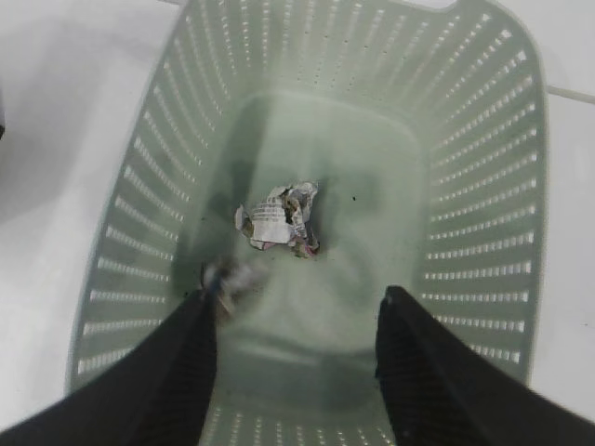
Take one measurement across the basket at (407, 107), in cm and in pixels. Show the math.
Real size ≈ 16.0 cm
Edge pixels: (102, 223), (543, 223)
Size in the image = 543 - 102 = 441 px
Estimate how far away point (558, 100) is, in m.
0.29
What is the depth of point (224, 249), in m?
0.24
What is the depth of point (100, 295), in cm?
16.1
